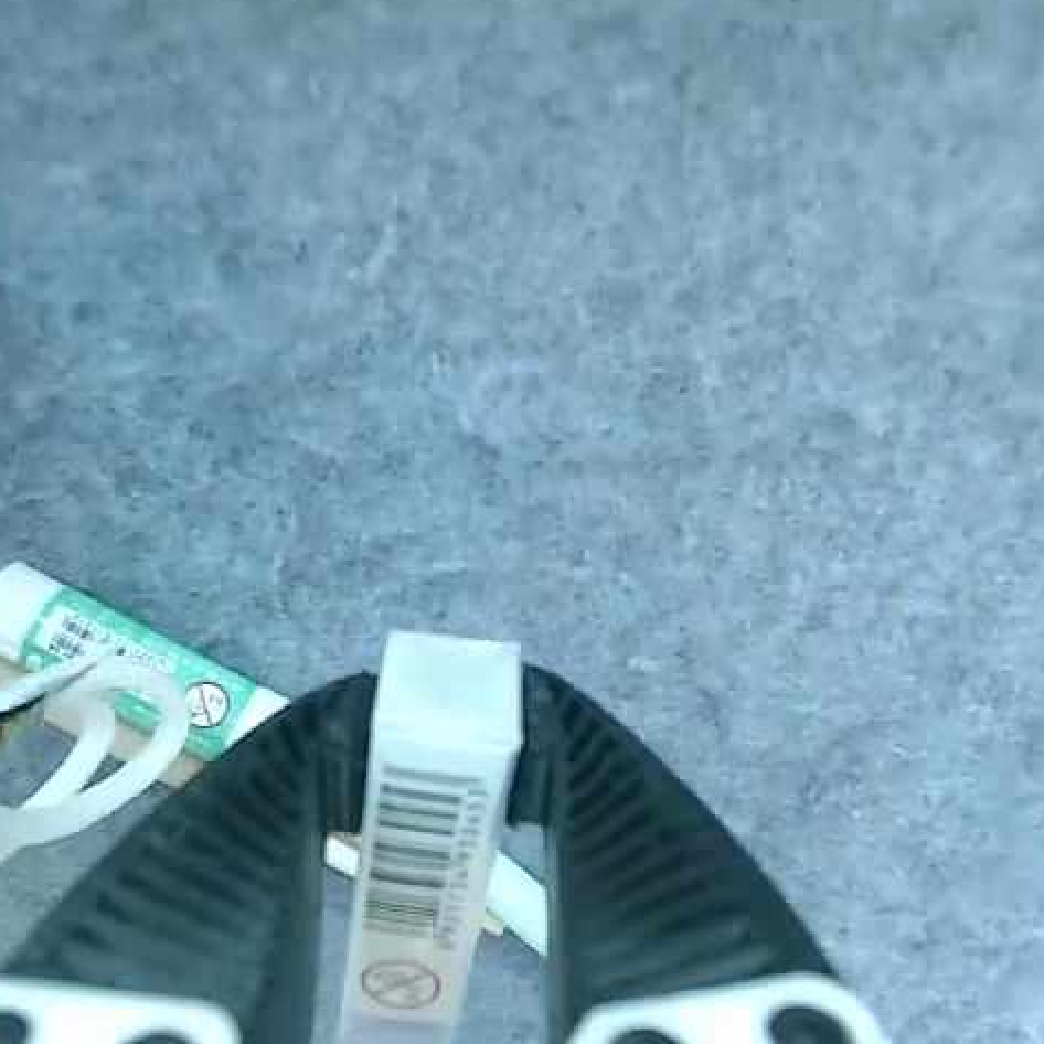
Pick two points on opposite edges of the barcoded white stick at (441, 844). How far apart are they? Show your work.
Real span ≈ 1.7 cm
Edges: (358, 835), (494, 851)
Apparent span = √((494 − 358)² + (851 − 835)²) = 137 px
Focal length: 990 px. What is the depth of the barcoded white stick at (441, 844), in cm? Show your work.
Depth = focal length × real span ÷ apparent span = 990 × 1.7 ÷ 137 = 12.3 cm
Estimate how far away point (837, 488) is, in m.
0.206
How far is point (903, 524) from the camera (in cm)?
20.7
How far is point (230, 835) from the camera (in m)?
0.096
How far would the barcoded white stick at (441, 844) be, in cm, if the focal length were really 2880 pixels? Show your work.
Depth = focal length × real span ÷ apparent span = 2880 × 1.7 ÷ 137 = 35.7 cm
